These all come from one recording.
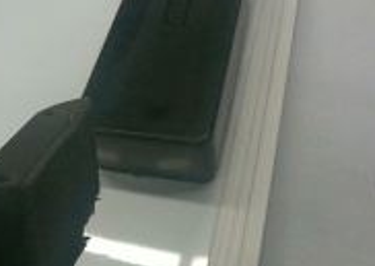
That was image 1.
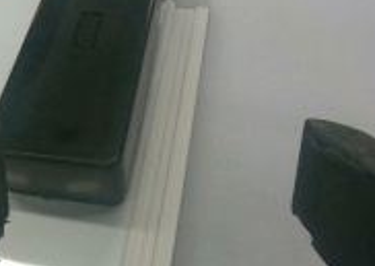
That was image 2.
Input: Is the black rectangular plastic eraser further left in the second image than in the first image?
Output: yes
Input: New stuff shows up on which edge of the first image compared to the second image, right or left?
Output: left
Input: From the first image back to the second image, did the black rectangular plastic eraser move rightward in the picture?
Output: no
